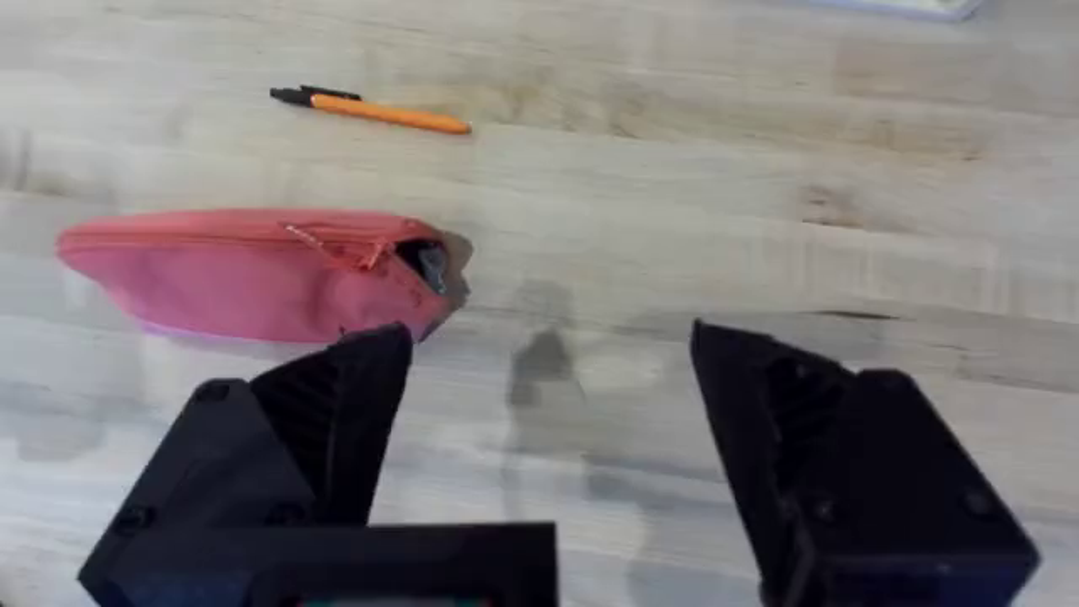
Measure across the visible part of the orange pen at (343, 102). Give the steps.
True span ≈ 14.6 cm
Opposite edges: (272, 89), (469, 126)
Span in pixels = √((469 - 272)² + (126 - 89)²) = 200 px
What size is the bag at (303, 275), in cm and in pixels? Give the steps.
True span ≈ 21.5 cm
Opposite edges: (86, 275), (444, 275)
Span in pixels = 444 - 86 = 358 px
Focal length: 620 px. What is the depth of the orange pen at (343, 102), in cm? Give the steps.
Depth = focal length × true span / span in pixels = 620 × 14.6 / 200 = 45.3 cm
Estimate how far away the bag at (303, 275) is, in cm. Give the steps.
Depth = focal length × true span / span in pixels = 620 × 21.5 / 358 = 37.2 cm
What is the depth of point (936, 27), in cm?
42.2
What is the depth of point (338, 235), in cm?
34.5
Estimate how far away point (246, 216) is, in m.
0.354
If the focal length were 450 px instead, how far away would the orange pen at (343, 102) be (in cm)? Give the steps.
Depth = focal length × true span / span in pixels = 450 × 14.6 / 200 = 32.9 cm
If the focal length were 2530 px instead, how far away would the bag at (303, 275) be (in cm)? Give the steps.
Depth = focal length × true span / span in pixels = 2530 × 21.5 / 358 = 151.9 cm
